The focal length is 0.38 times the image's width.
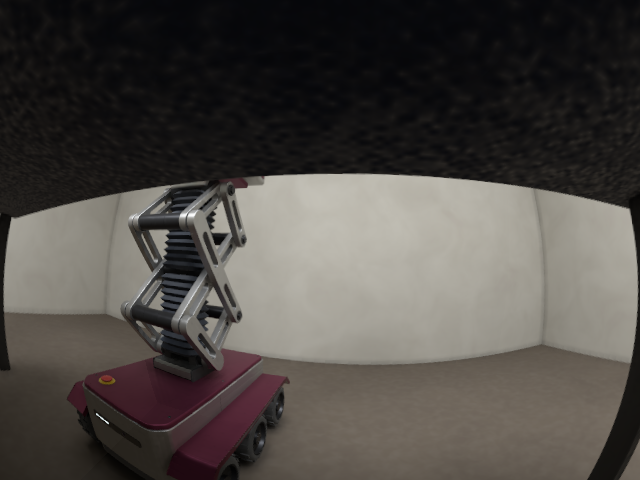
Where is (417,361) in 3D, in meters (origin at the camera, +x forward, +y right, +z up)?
(1.490, 0.704, -0.877)

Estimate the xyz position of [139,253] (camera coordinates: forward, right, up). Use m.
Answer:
(1.944, -1.811, -0.135)

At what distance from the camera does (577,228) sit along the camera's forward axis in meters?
1.05

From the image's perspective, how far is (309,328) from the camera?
5.361 feet

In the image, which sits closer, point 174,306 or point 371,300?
point 174,306

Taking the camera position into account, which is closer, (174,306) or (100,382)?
(100,382)

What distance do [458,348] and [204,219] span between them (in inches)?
71.65

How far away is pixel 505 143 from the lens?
16.0cm

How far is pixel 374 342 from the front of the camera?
156.0cm

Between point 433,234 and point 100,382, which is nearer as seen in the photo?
point 100,382

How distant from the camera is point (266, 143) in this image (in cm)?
20.4

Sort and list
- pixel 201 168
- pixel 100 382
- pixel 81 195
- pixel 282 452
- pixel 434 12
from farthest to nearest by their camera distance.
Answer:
pixel 282 452 > pixel 100 382 > pixel 81 195 > pixel 201 168 > pixel 434 12

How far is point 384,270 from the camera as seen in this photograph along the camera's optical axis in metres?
1.65

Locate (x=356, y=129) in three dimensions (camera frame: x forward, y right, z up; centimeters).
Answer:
(18.0, 3.0, 8.9)

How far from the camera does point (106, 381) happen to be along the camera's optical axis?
0.35 m

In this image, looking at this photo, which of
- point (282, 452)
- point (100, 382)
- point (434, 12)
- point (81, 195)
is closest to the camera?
point (434, 12)

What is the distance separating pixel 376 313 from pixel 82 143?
66.99 inches

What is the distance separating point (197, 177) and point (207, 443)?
522 millimetres

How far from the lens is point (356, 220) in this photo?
1744 millimetres

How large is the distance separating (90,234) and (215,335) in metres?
2.41

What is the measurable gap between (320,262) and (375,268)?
39.4 centimetres

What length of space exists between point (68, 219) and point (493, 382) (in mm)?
3610

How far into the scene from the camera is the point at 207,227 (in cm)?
55.5
